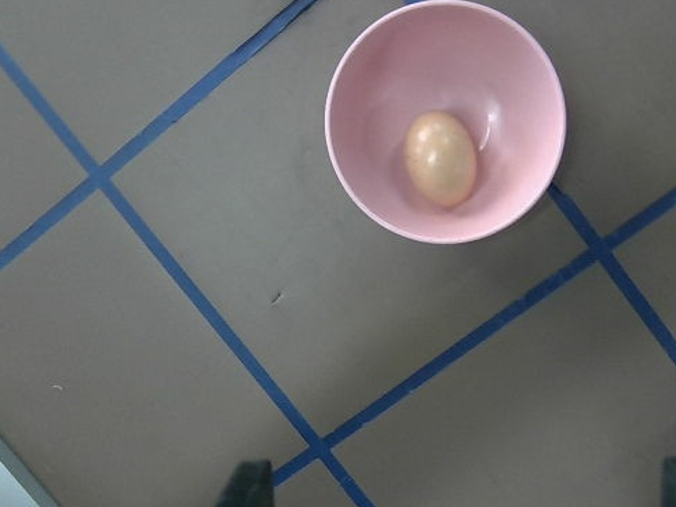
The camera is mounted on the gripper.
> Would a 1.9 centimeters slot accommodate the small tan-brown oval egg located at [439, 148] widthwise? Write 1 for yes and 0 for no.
0
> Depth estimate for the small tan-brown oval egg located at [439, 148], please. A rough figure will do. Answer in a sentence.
The small tan-brown oval egg located at [439, 148] sits 38 centimeters from the camera.
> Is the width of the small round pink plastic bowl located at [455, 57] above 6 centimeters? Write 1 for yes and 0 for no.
1
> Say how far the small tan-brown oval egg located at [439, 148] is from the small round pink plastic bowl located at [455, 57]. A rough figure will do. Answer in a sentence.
The segment joining the small tan-brown oval egg located at [439, 148] and the small round pink plastic bowl located at [455, 57] has a length of 6 centimeters.
